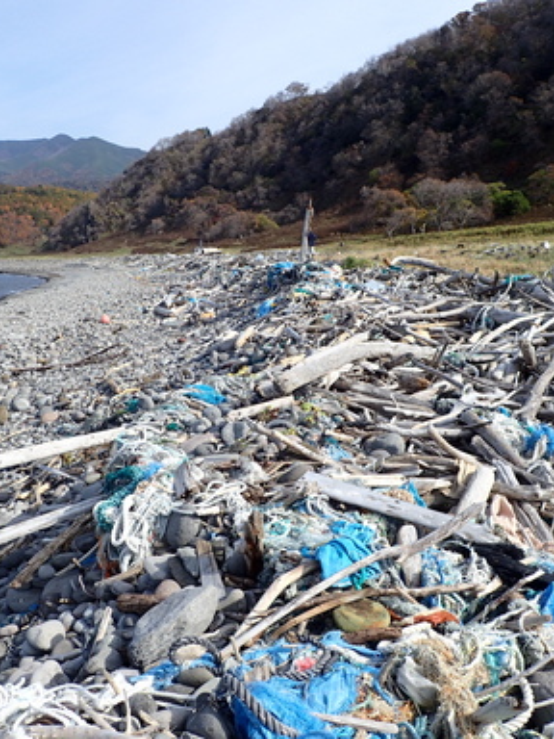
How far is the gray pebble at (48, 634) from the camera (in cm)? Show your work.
Opposite edges: (30, 647), (60, 621)
True size ≈ 17.3 cm
Apparent size = √((60 − 30)² + (647 − 621)²) = 40 px
Focal length ≈ 710 px
Depth = focal length × true size ÷ apparent size = 710 × 17.3 ÷ 40 = 307.1 cm
